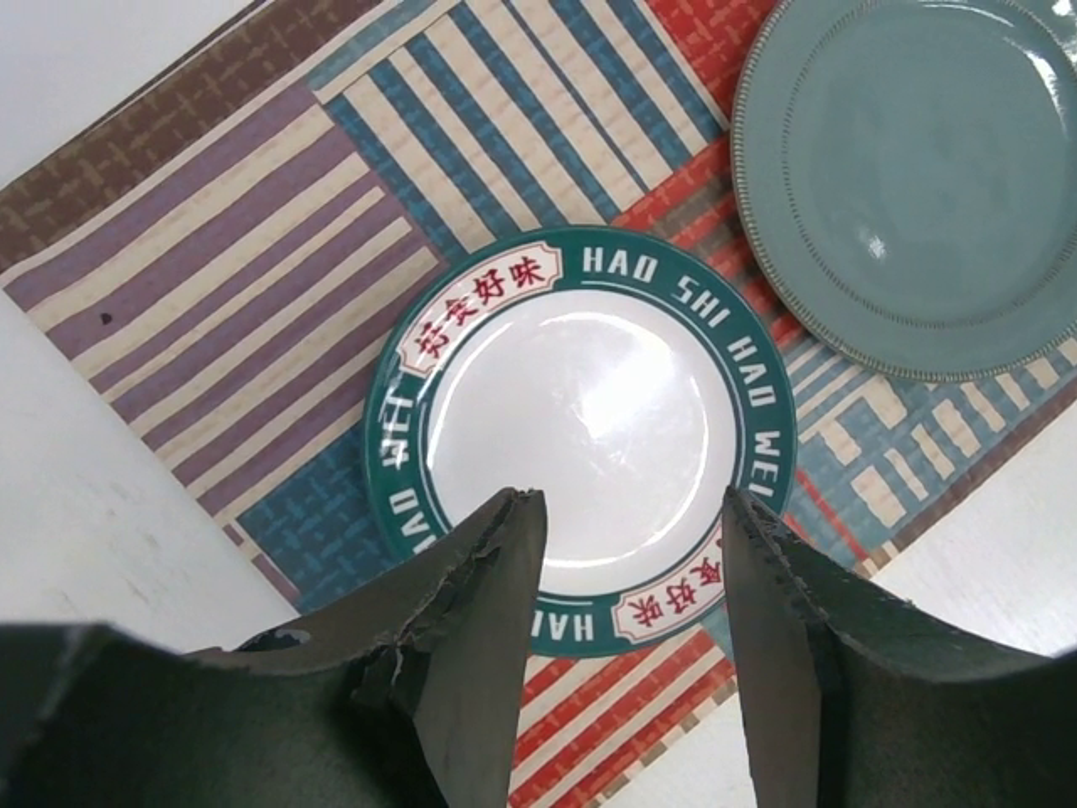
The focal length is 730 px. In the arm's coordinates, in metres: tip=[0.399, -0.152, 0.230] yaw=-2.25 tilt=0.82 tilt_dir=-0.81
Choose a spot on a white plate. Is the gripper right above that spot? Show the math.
White plate: pixel (586, 423)
Going straight down, the gripper lands at: (572, 419)
Offset right in the picture ≈ 0.007 m
Offset up in the picture ≈ -0.002 m
Picture right, in the arm's axes = (cos(yaw), sin(yaw)) = (cos(-2.25), sin(-2.25)) = (-0.628, -0.778)
Picture up, in the arm's axes = (-sin(yaw), cos(yaw)) = (0.778, -0.628)
Move = offset right × picture right + offset up × picture up = 0.007 × (-0.628, -0.778) + (-0.002) × (0.778, -0.628) = (-0.006, -0.004) m
Goal = tip + move = (0.399, -0.152) + (-0.006, -0.004) = (0.393, -0.156) m
Distance to move = √((-0.006)² + (-0.004)²) = 0.007 m
Lined up (within 0.02 m)? 0.007 < 0.02, so yes
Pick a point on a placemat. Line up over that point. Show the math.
Placemat: pixel (234, 253)
Going straight down, the gripper lands at: (572, 419)
Offset right in the picture ≈ -0.154 m
Offset up in the picture ≈ 0.076 m
Picture right, in the arm's axes = (cos(yaw), sin(yaw)) = (cos(-2.25), sin(-2.25)) = (-0.628, -0.778)
Picture up, in the arm's axes = (-sin(yaw), cos(yaw)) = (0.778, -0.628)
Move = offset right × picture right + offset up × picture up = -0.154 × (-0.628, -0.778) + 0.076 × (0.778, -0.628) = (0.156, 0.072) m
Goal = tip + move = (0.399, -0.152) + (0.156, 0.072) = (0.555, -0.080) m
Distance to move = √(0.156² + 0.072²) = 0.172 m
Lined up already (within 0.02 m)? 0.172 ≥ 0.02, so no
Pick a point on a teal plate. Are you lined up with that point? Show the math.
Teal plate: pixel (941, 169)
Going straight down, the gripper lands at: (572, 419)
Offset right in the picture ≈ 0.186 m
Offset up in the picture ≈ 0.126 m
Picture right, in the arm's axes = (cos(yaw), sin(yaw)) = (cos(-2.25), sin(-2.25)) = (-0.628, -0.778)
Picture up, in the arm's axes = (-sin(yaw), cos(yaw)) = (0.778, -0.628)
Move = offset right × picture right + offset up × picture up = 0.186 × (-0.628, -0.778) + 0.126 × (0.778, -0.628) = (-0.019, -0.224) m
Goal = tip + move = (0.399, -0.152) + (-0.019, -0.224) = (0.380, -0.376) m
Distance to move = √((-0.019)² + (-0.224)²) = 0.225 m
Lined up (within 0.02 m)? 0.225 ≥ 0.02, so no
